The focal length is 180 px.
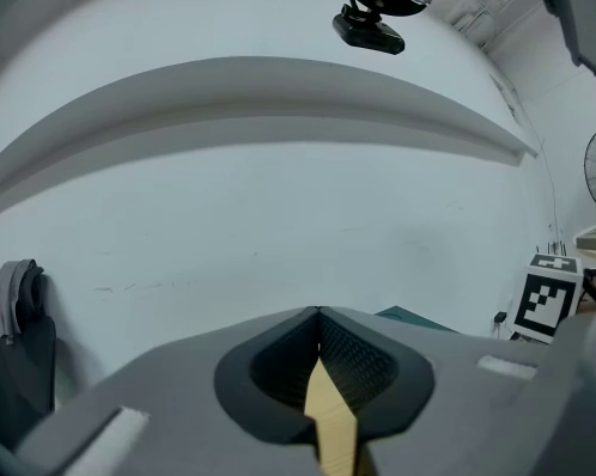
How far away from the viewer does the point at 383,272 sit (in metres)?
0.52

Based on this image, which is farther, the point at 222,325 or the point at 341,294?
the point at 341,294

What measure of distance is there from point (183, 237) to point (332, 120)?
0.59 metres

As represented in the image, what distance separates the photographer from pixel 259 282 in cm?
45.9

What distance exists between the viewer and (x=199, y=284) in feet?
1.43

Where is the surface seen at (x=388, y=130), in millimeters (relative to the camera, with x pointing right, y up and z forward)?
(351, 426, 585)

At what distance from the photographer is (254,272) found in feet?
1.51

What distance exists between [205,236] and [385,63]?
0.78 meters

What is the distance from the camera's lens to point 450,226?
23.45 inches

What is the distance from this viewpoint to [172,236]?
0.44m

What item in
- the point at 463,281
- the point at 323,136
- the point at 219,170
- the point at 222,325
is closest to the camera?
the point at 222,325

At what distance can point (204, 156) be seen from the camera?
0.47m

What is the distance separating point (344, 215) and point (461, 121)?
2.878ft

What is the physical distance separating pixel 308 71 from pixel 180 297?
700mm

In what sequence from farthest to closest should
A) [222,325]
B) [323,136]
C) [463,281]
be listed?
[463,281], [323,136], [222,325]

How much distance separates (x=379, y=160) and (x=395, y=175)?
0.08m

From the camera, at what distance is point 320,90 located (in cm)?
47.0

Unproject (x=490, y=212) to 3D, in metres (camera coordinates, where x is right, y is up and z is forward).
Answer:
(1.070, 0.125, 0.675)

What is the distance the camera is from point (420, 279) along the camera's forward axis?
0.54m

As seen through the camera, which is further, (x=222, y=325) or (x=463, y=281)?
(x=463, y=281)

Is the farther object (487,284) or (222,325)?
(487,284)

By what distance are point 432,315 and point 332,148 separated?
0.70 meters

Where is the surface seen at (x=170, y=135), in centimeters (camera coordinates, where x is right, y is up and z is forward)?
(-40.3, 30.3, 45.6)
